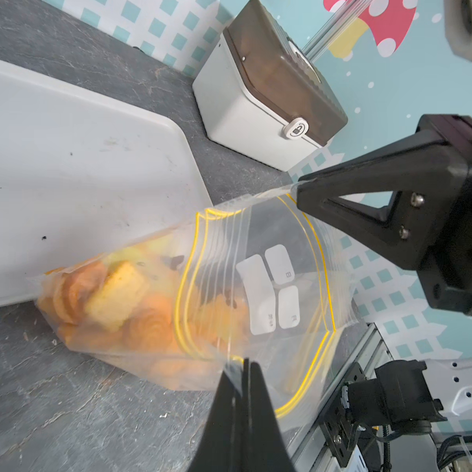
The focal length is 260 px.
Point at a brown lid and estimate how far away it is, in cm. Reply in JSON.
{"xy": [281, 77], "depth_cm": 48.5}
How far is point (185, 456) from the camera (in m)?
0.257
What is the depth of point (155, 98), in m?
0.511
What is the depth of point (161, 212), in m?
0.378
